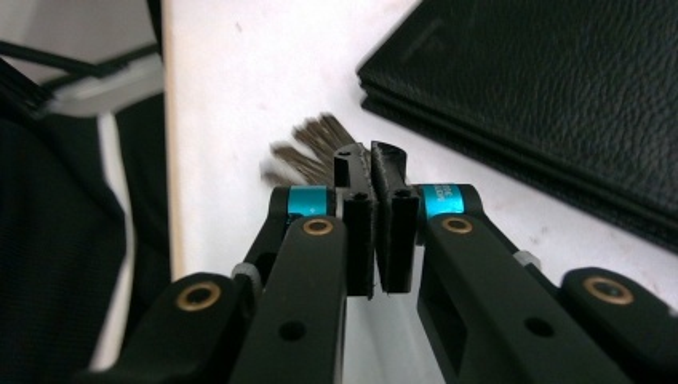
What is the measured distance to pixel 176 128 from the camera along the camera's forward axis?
17.5 centimetres

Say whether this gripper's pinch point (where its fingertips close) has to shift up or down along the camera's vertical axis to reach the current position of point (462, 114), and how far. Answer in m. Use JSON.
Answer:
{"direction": "up", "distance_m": 0.033}

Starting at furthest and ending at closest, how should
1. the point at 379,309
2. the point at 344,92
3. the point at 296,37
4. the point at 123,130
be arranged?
the point at 123,130 > the point at 296,37 > the point at 344,92 > the point at 379,309

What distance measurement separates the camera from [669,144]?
9.7 centimetres

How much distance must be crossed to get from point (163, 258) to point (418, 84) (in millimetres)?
198

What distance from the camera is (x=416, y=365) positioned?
103 mm

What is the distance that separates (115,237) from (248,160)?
147 millimetres

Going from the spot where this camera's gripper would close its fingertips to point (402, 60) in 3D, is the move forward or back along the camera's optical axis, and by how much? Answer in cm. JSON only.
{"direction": "forward", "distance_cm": 2.2}

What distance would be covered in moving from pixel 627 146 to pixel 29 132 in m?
0.411

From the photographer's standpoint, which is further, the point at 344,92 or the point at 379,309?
the point at 344,92

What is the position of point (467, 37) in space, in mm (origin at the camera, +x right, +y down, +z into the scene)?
(49, -59, 132)

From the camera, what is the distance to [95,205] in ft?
0.824

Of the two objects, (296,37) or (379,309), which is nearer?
(379,309)

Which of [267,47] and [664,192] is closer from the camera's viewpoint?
[664,192]

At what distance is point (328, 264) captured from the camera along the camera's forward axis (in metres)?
0.063

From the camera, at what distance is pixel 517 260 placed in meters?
0.068

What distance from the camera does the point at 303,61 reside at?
176 millimetres

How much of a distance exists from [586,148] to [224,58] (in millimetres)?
174

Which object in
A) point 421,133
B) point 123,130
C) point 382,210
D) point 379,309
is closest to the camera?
point 382,210

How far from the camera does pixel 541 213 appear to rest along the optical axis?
114mm

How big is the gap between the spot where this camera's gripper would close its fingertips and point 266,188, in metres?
0.051

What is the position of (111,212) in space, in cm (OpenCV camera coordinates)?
(-16.5, 1.5, 25.1)

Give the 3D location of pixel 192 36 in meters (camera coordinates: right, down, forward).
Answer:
(-0.089, -0.094, 0.210)

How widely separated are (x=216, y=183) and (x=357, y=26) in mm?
106

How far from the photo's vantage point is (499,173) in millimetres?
124

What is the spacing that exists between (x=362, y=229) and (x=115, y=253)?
0.214 meters

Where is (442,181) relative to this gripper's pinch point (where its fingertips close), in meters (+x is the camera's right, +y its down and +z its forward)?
(0.029, -0.010, 0.015)
